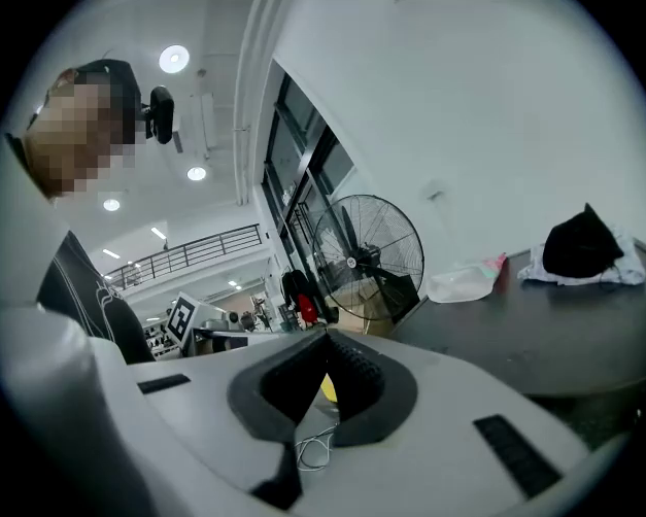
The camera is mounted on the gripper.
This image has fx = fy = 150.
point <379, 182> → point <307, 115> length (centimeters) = 226
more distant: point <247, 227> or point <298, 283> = point <247, 227>
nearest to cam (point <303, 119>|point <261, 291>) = point <303, 119>
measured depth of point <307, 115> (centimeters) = 206
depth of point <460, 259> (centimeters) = 68
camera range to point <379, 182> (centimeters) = 98
